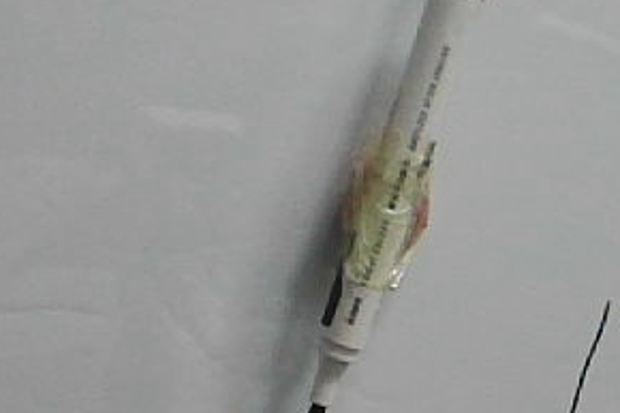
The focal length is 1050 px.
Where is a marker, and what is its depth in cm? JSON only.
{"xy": [392, 185], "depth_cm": 29.7}
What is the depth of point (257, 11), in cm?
27.7
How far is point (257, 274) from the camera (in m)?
0.300
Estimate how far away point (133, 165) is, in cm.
27.1
